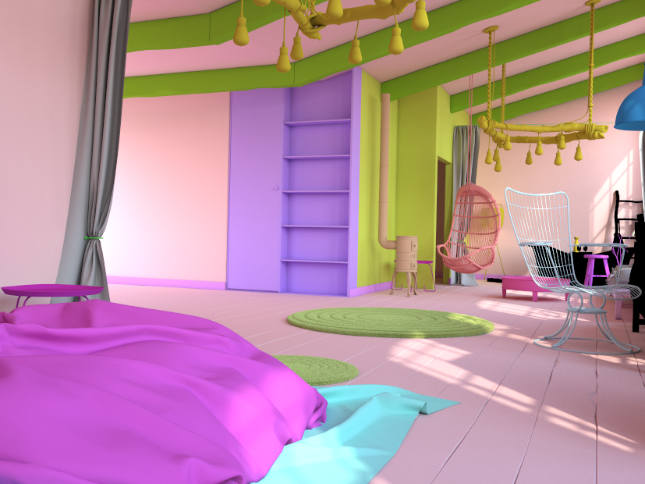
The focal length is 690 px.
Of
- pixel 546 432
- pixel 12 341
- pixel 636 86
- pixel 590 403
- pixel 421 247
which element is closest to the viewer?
pixel 12 341

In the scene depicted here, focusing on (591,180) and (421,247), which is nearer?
(421,247)

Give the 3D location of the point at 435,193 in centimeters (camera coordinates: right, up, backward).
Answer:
(177, 75, -1093)

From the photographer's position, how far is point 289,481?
2278 mm

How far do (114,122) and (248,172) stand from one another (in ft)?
15.1

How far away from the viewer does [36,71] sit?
4592mm

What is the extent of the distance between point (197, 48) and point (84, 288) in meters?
4.28

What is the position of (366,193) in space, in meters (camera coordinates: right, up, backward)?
(0.62, 0.68, -9.71)

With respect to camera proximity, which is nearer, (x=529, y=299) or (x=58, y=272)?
(x=58, y=272)

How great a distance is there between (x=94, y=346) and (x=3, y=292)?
7.38ft

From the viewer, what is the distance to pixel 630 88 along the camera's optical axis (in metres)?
12.9

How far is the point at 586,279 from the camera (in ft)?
37.1

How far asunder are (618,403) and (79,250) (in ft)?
11.9

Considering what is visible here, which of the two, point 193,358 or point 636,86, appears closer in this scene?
point 193,358

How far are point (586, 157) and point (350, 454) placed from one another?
39.0ft

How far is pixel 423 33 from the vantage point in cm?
792

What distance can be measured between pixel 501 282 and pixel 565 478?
35.4 feet

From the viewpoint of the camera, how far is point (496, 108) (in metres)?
13.6

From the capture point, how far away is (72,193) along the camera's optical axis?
4.93 metres

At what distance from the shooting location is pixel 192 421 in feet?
6.80

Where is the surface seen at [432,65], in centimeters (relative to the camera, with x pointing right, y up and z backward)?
(157, 252, -993)

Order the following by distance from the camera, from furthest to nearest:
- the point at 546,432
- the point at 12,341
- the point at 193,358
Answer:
1. the point at 546,432
2. the point at 193,358
3. the point at 12,341

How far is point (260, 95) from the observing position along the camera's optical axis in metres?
9.55
